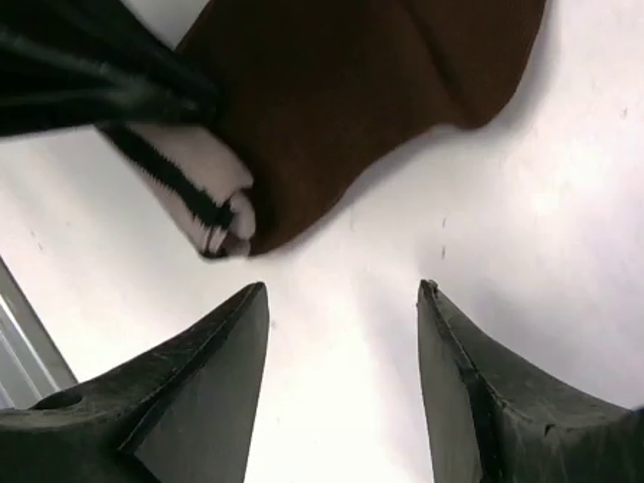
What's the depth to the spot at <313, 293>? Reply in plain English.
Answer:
About 217 millimetres.
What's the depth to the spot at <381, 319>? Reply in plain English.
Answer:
About 206 millimetres.
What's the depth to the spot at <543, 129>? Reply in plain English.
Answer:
About 159 millimetres.
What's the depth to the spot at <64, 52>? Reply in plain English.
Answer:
About 147 millimetres.
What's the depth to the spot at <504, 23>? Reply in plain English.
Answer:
About 151 millimetres.
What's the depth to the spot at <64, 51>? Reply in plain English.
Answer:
About 147 millimetres.
